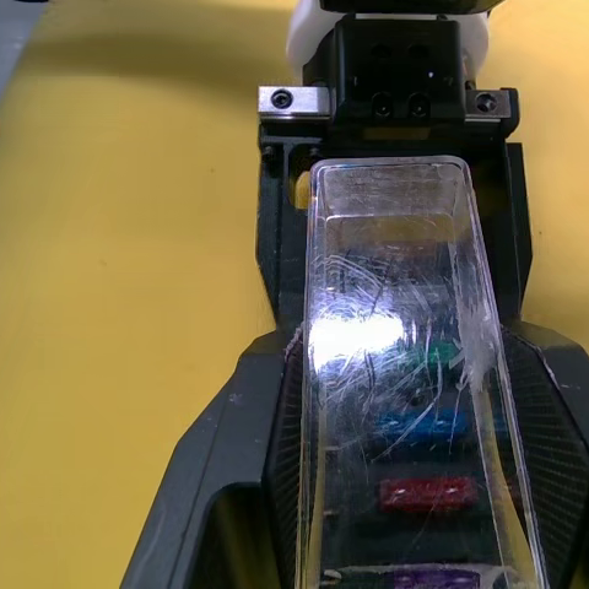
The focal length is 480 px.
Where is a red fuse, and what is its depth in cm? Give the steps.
Location: (450, 493)
Endpoints: (379, 497), (476, 493)
Size in pixels = sqrt((476 - 379)**2 + (497 - 493)**2) = 97 px
True size ~ 1.6 cm
Distance from the camera = focal length * true size / size in pixels = 480 * 1.6 / 97 = 7.9 cm
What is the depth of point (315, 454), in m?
0.083
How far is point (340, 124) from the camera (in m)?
0.131
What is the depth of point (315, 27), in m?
0.133
